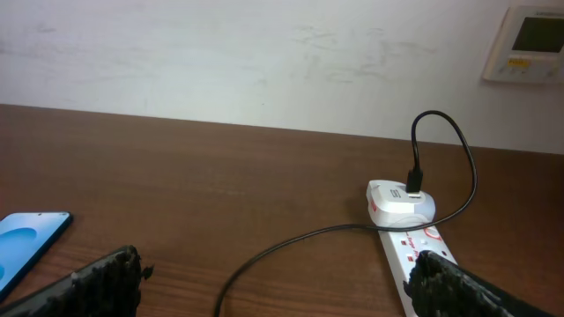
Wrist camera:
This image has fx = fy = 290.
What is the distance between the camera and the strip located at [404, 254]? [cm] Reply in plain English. The distance between the camera and the strip located at [404, 254] comes out to 29.8 centimetres.
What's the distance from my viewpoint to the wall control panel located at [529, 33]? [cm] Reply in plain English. The wall control panel located at [529, 33] lies at roughly 48.5 centimetres from the camera.
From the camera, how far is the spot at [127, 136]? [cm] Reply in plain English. Seen from the camera, the spot at [127, 136] lies at a depth of 55.3 centimetres.
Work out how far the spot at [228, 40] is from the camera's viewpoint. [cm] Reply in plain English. Judging by eye, the spot at [228, 40] is 54.9 centimetres from the camera.
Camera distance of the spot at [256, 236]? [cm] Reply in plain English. In this image, the depth of the spot at [256, 236] is roughly 34.1 centimetres.
